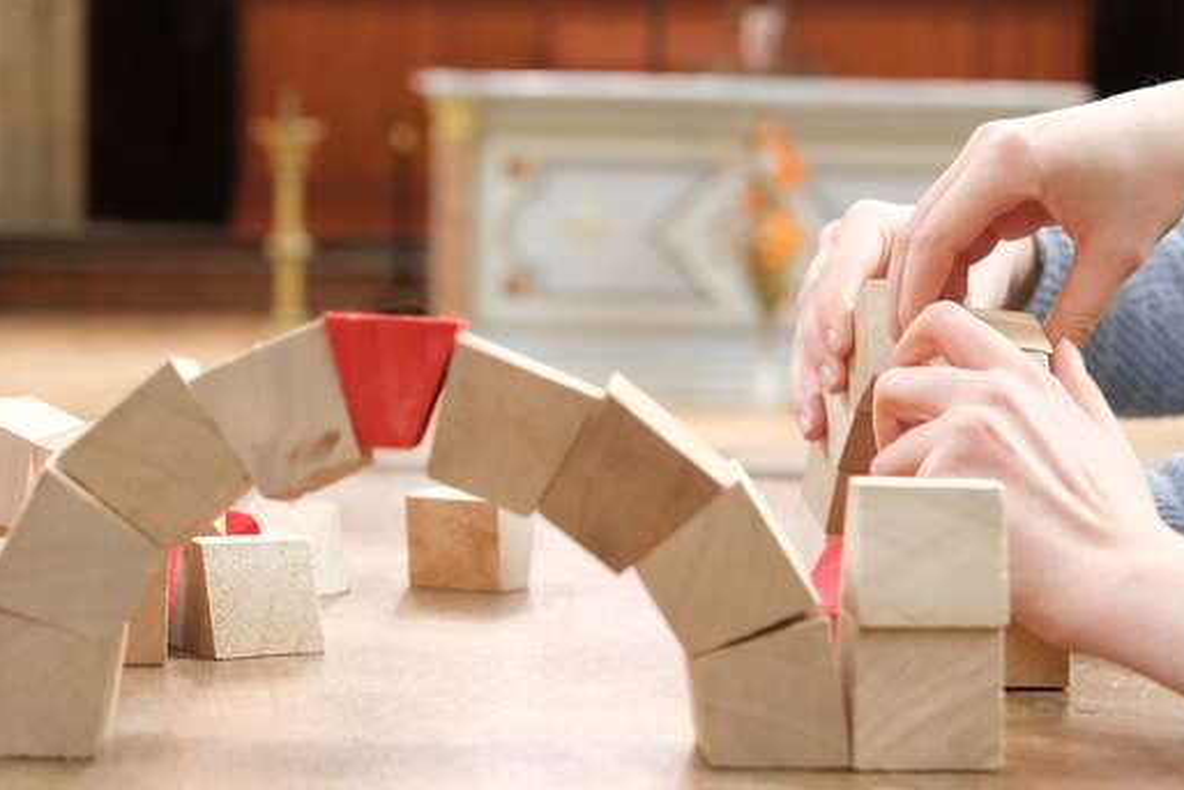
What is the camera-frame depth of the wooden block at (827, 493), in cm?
157.4
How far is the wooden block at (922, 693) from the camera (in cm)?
128.6
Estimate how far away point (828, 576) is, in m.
1.399
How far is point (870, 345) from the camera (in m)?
1.511
